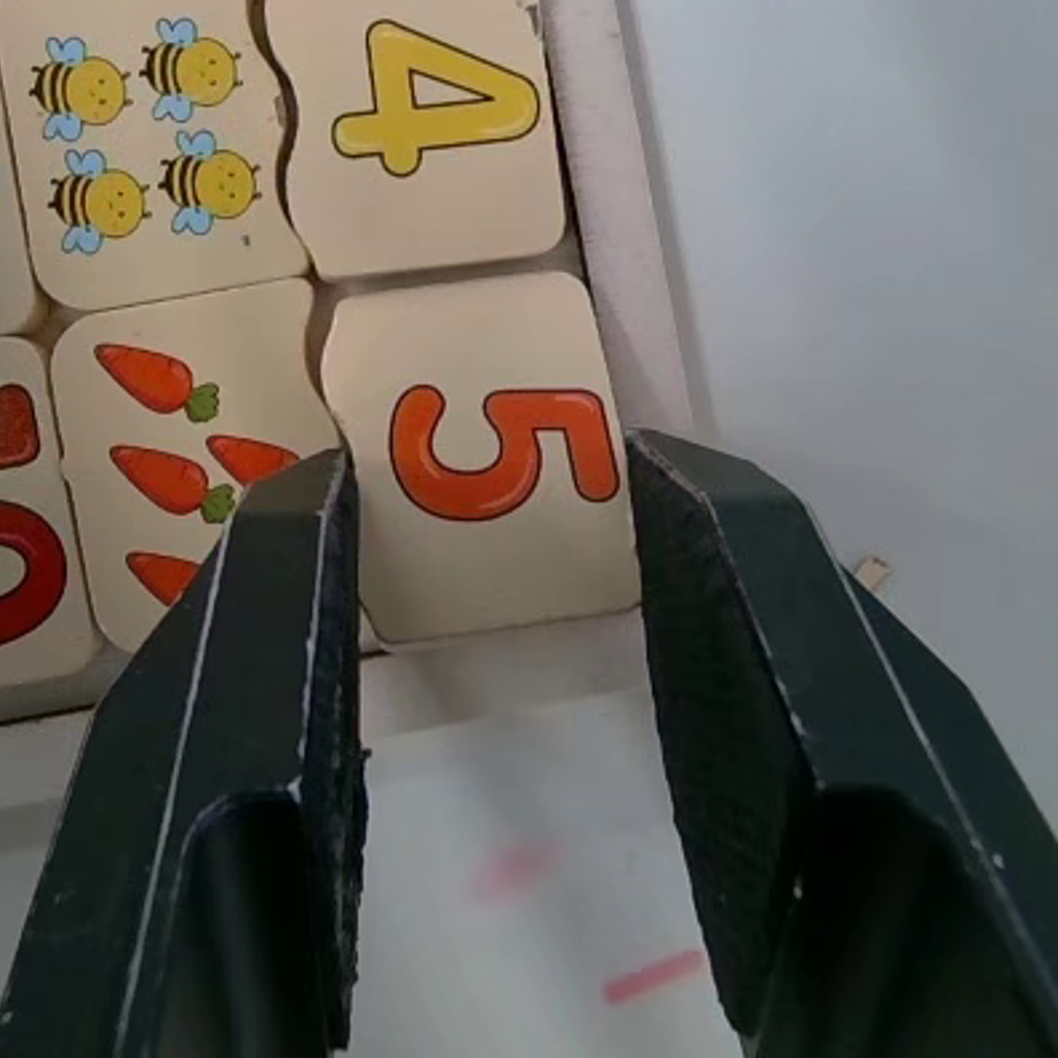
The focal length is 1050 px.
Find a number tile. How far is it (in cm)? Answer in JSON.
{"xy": [471, 402], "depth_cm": 10.7}
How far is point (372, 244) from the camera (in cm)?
10.9
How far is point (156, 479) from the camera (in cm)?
10.9
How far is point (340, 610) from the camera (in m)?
0.076
